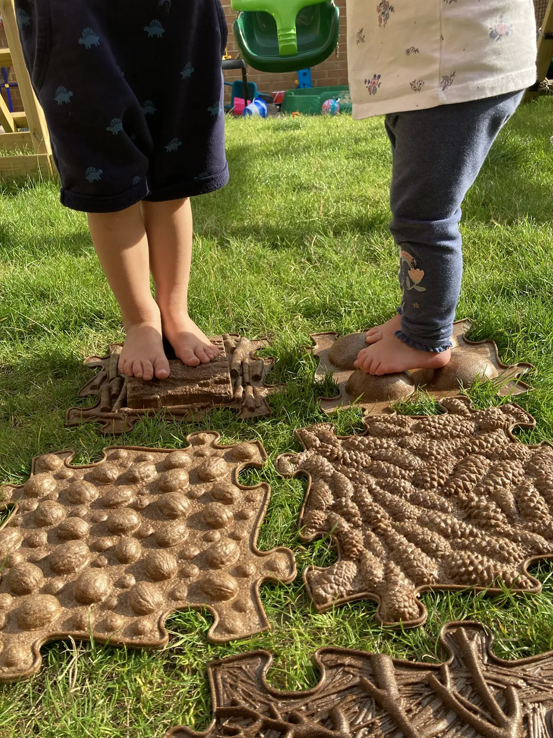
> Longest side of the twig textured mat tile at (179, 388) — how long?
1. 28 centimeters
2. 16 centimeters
1. 28 centimeters
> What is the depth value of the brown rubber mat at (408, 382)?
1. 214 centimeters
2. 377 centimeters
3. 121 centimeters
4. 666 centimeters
3. 121 centimeters
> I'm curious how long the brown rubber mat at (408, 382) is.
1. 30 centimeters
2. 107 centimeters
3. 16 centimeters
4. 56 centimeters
1. 30 centimeters
